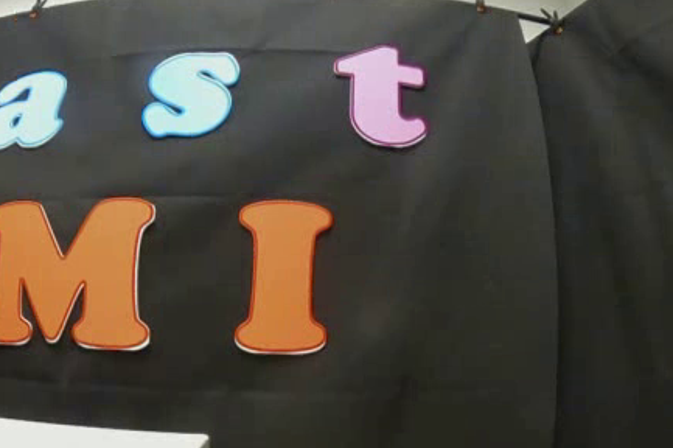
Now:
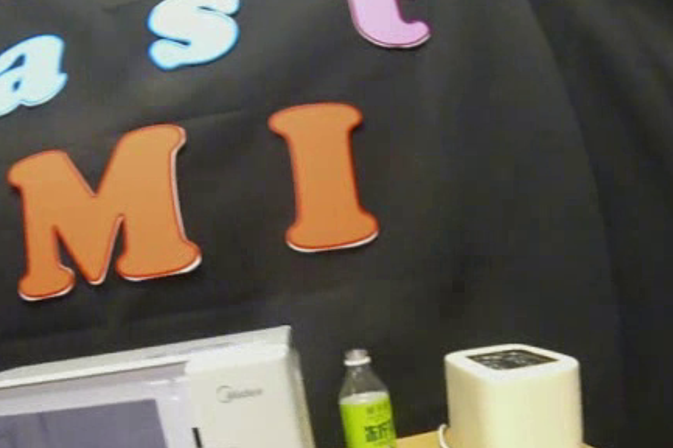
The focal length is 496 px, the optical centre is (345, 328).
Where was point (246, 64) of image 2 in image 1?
[230, 145]
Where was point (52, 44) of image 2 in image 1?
[57, 83]
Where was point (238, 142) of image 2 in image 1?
[206, 228]
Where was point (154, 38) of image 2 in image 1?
[151, 99]
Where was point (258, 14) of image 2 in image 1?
[255, 90]
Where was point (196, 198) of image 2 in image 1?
[155, 279]
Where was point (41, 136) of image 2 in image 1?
[27, 181]
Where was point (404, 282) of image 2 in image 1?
[344, 395]
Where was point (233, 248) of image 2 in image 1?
[183, 334]
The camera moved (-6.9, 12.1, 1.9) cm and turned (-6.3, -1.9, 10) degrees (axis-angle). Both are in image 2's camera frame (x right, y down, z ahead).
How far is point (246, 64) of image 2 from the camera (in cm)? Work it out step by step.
In image 1: (230, 145)
Lens distortion: too large to triangulate
Depth by eye ≈ 80.4 cm
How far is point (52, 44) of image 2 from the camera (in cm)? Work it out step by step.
In image 1: (57, 83)
Lens distortion: too large to triangulate
Depth by eye ≈ 75.4 cm
